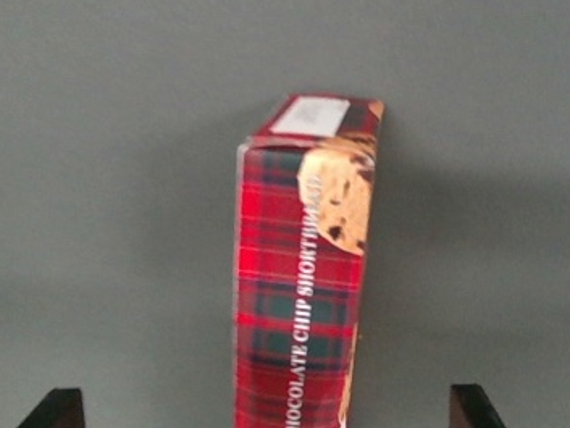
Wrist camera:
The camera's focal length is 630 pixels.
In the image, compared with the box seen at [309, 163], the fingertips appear lower.
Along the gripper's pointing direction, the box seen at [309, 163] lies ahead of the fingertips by 2 cm.
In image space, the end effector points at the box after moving up.
